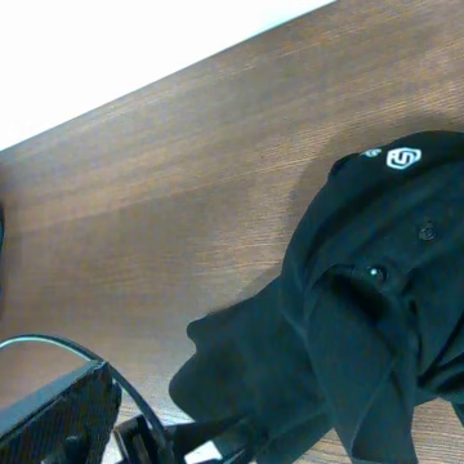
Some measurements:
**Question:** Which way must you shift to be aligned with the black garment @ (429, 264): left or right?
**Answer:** right

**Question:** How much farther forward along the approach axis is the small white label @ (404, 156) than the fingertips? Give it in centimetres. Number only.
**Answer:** 20.5

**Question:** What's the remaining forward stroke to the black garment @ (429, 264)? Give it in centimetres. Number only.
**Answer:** 15.6

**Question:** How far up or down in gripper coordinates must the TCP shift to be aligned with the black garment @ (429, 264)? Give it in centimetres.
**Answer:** down: 5.5

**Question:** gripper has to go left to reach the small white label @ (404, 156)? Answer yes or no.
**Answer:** No

